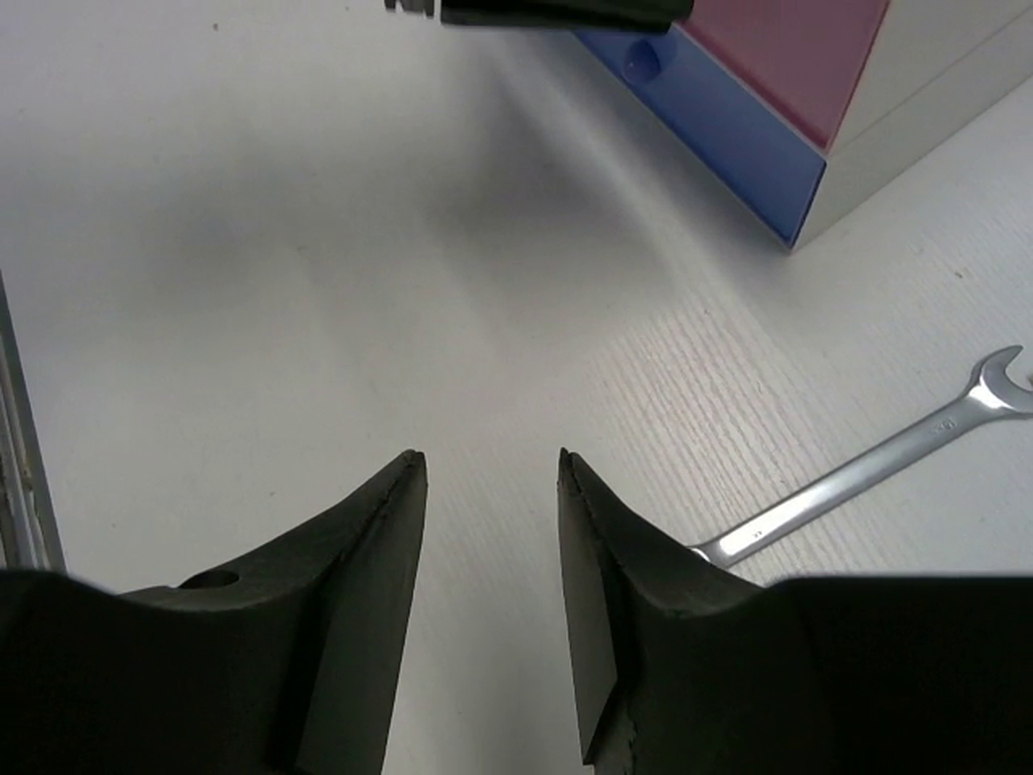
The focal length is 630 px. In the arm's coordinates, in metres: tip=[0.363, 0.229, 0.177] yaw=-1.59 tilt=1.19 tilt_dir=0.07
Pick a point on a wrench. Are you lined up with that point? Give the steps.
Wrench: at (991, 396)
Where the gripper would land if lowered vertically: (572, 527)
Gap right in the image ~ 0.183 m
Gap up in the image ~ 0.053 m
Image right, in the arm's axes = (cos(yaw), sin(yaw)) = (cos(-1.59), sin(-1.59)) = (-0.019, -1.000)
Image up, in the arm's axes = (-sin(yaw), cos(yaw)) = (1.000, -0.019)
Move = gap right * image right + gap up * image up = 0.183 * (-0.019, -1.000) + 0.053 * (1.000, -0.019) = (0.050, -0.184) m
Target = tip + move = (0.363, 0.229) + (0.050, -0.184) = (0.413, 0.045) m
Length of the move = sqrt(0.050**2 + (-0.184)**2) = 0.191 m
Lined up (within 0.02 m)? 0.191 >= 0.02, so no
